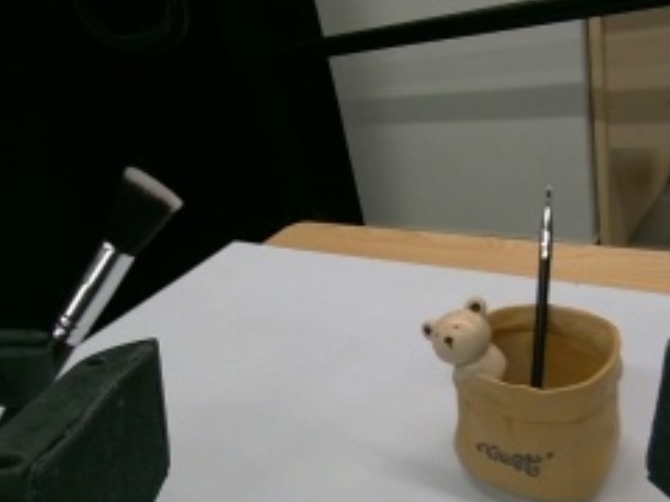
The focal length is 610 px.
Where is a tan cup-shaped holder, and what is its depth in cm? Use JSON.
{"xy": [537, 436], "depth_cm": 27.4}
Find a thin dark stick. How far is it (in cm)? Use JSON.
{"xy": [545, 227], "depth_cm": 30.9}
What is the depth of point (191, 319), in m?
0.573
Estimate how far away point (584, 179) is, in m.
1.481
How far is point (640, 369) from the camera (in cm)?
36.5
